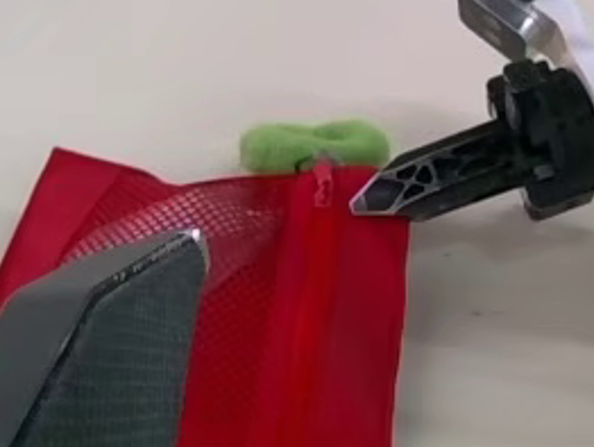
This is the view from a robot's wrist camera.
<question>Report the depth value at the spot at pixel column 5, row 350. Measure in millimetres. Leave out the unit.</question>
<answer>75</answer>
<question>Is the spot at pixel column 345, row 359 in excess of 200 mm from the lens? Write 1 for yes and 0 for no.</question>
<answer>1</answer>
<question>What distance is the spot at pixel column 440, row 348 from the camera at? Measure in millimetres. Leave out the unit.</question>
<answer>349</answer>
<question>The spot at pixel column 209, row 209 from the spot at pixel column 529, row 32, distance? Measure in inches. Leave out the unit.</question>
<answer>6.1</answer>
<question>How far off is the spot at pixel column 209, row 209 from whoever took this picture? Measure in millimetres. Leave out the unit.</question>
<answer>389</answer>
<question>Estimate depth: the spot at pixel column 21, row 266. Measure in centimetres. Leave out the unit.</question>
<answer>37.9</answer>
